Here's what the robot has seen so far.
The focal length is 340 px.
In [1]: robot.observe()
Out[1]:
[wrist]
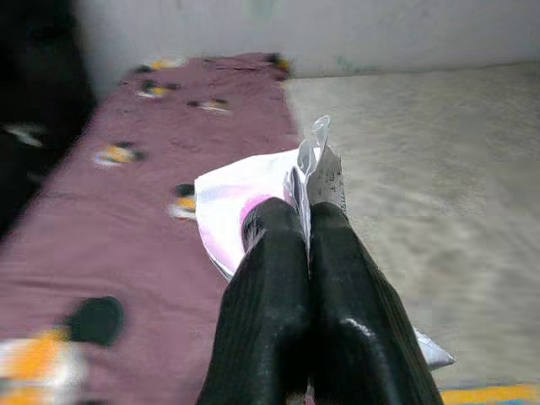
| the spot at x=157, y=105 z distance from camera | 1053 millimetres. |
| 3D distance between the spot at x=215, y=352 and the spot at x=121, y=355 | 454 millimetres. |
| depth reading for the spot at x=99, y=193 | 751 millimetres. |
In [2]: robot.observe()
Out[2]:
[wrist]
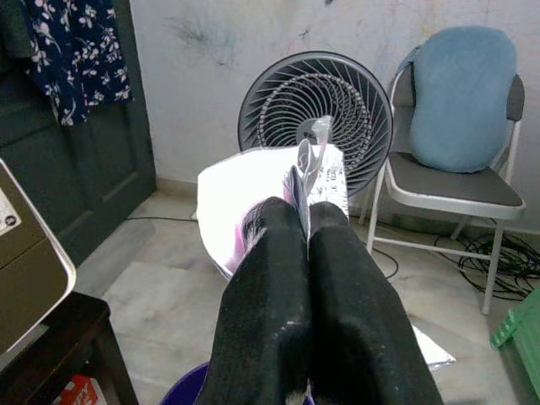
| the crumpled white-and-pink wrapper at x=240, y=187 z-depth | 124 millimetres. |
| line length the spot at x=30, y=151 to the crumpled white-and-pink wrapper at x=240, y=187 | 1056 millimetres. |
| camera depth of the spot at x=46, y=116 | 983 millimetres. |
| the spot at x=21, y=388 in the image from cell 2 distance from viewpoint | 436 millimetres. |
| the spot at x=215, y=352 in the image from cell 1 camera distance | 62 millimetres. |
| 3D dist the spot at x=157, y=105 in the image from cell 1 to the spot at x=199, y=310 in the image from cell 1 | 765 millimetres. |
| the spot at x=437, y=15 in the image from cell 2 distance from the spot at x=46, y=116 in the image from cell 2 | 1228 millimetres. |
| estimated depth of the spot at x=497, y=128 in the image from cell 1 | 928 millimetres. |
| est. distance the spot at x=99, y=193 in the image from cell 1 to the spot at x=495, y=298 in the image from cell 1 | 769 millimetres. |
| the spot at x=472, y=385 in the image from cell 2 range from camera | 896 millimetres. |
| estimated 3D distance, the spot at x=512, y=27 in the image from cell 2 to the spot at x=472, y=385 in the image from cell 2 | 1057 millimetres. |
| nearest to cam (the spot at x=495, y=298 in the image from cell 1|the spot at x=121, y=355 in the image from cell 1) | The spot at x=121, y=355 in the image from cell 1. |
